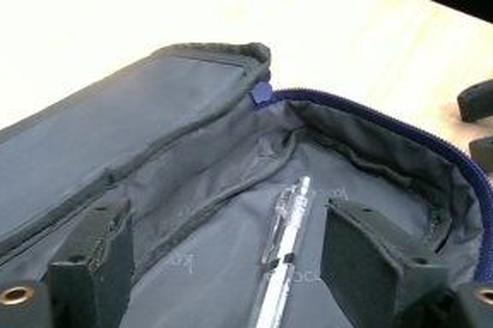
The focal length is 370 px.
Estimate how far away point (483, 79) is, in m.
0.288
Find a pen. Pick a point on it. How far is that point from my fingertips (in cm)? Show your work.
Where the fingertips would meet: pixel (223, 229), depth ≈ 11.4 cm
Pen: pixel (293, 204), depth ≈ 18.5 cm
Forward = object depth - fingertip depth = 18.5 - 11.4 = 7.1 cm
Right of the fingertips ≈ 4.1 cm
Down from the fingertips ≈ -0.8 cm
Straight-line distance = √(forward² + right² + down²) = √(7.1² + 4.1² + (-0.8)²) = 8.2 cm
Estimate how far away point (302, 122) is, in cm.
21.2
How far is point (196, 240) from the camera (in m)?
0.172
